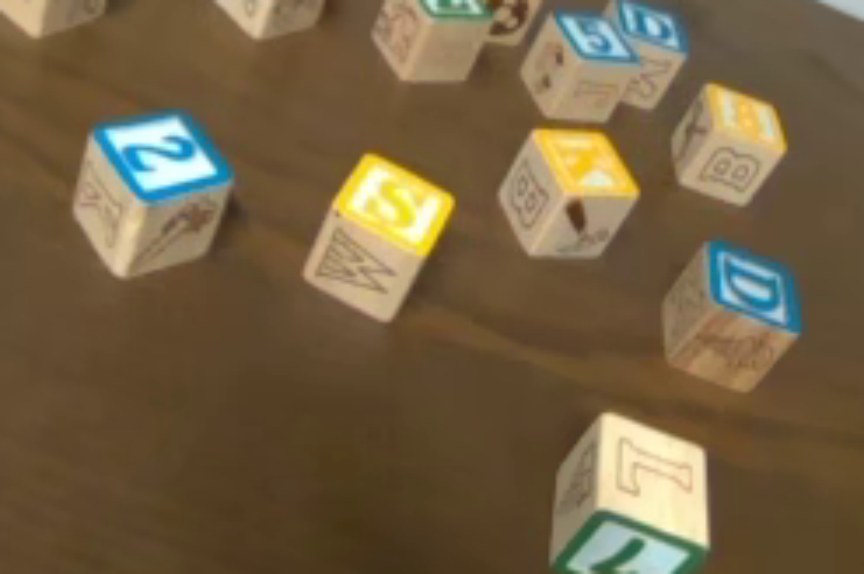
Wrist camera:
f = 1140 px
Query: Which way, left or right, should the view swing so the shot moves off the pale-sided cube at (x=155, y=169) and onto the yellow-faced cube at (x=390, y=208)?
Result: right
Query: If a laser pointer held at the yellow-faced cube at (x=390, y=208) put its dot on the pale-sided cube at (x=155, y=169), in which direction across the image was it shining, right or left?
Result: left
